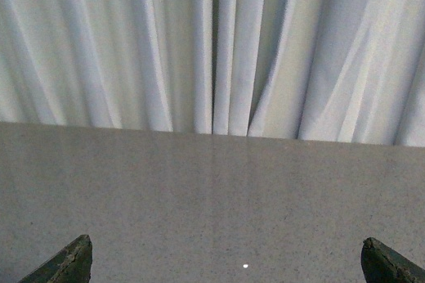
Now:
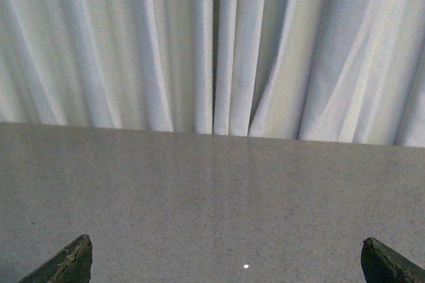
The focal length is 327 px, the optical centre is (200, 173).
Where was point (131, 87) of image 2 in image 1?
[130, 87]
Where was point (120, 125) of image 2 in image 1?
[119, 125]
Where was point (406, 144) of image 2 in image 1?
[406, 143]
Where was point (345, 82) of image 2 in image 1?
[344, 82]
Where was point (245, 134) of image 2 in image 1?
[245, 134]
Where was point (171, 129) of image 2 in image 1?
[170, 129]
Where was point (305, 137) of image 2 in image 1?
[304, 137]
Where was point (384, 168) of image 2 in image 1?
[383, 167]
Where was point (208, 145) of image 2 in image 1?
[208, 144]
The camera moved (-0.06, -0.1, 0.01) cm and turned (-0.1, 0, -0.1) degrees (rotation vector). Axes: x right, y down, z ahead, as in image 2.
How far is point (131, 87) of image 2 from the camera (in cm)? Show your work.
Match in image 1: (130, 87)
Lens distortion: small
Corrected for the turn = (130, 87) rotated by (0.1, 0, 0.1) degrees = (130, 86)
Shift in x = 130 - 131 = -1 px, too small to triangulate
Depth by eye ≈ 67.9 cm
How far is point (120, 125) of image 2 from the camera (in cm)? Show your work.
Match in image 1: (119, 125)
Lens distortion: small
Corrected for the turn = (119, 125) rotated by (0.1, 0, 0.1) degrees = (119, 124)
Shift in x = 119 - 120 = -1 px, too small to triangulate
Depth by eye ≈ 72.4 cm
